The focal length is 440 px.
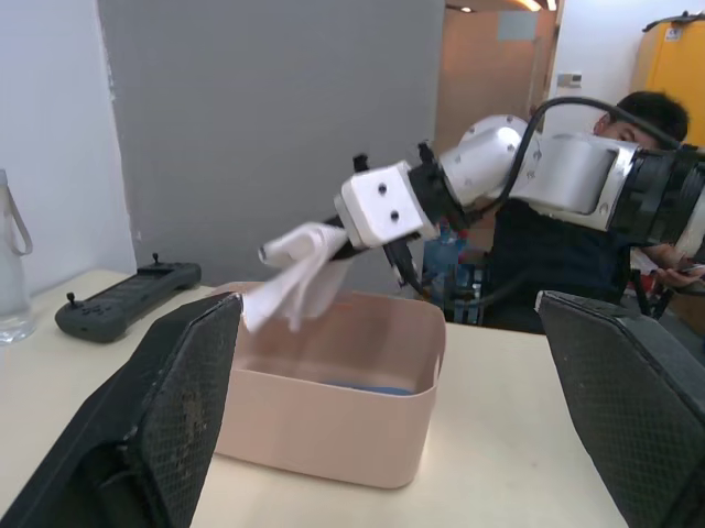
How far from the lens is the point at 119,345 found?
523 mm

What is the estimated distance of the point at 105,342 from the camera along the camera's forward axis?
528 mm

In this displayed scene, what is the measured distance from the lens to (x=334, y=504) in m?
0.319

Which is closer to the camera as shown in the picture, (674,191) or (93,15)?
(674,191)

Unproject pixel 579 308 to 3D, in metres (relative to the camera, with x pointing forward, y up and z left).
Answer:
(0.086, -0.009, -0.046)

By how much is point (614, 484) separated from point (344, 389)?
23.1cm

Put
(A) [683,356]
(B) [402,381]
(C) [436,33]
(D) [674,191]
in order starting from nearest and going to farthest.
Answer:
(A) [683,356], (D) [674,191], (B) [402,381], (C) [436,33]

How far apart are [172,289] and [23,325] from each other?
0.611 ft

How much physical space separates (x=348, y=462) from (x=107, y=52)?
792 millimetres

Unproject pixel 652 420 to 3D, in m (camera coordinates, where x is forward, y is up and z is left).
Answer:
(0.064, -0.024, -0.045)

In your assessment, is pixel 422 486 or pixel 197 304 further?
pixel 422 486

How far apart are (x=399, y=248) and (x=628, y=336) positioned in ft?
0.791

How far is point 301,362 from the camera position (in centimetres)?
47.7

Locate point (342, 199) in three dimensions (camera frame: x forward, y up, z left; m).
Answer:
(0.308, 0.045, 0.007)

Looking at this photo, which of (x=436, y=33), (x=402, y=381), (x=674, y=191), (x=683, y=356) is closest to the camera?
(x=683, y=356)

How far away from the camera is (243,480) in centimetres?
33.7

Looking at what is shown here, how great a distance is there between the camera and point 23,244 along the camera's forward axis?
1.839 feet

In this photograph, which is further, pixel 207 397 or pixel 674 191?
pixel 674 191

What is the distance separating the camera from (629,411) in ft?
0.226

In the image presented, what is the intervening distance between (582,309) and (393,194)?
8.82 inches

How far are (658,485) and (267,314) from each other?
0.313 m

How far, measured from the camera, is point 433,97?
68.7 cm

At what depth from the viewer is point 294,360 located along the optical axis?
479 mm
